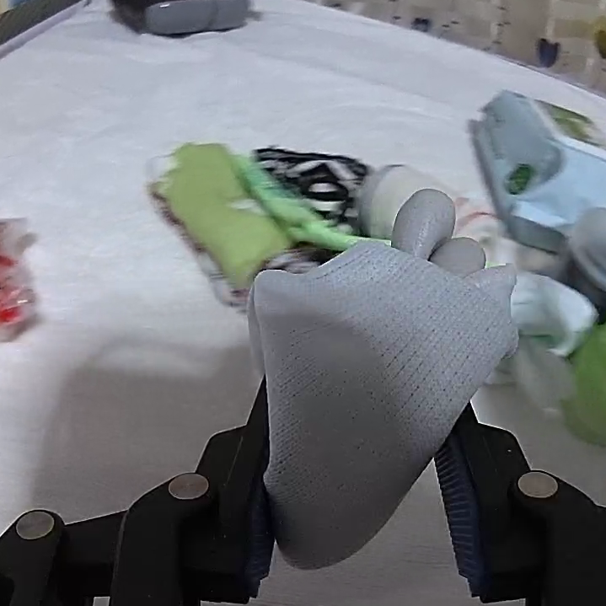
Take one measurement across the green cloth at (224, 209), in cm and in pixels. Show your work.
True span ≈ 3.5 cm
Edges: (188, 234), (248, 193)
Span in pixels = √((248 - 188)² + (234 - 193)²) = 73 px
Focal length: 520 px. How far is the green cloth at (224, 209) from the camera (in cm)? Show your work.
Distance from the camera = focal length × true span / span in pixels = 520 × 3.5 / 73 = 24.9 cm
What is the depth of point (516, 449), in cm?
8.8
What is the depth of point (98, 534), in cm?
6.9
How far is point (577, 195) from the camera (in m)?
0.29
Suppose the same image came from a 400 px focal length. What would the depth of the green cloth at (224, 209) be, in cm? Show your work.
Distance from the camera = focal length × true span / span in pixels = 400 × 3.5 / 73 = 19.2 cm
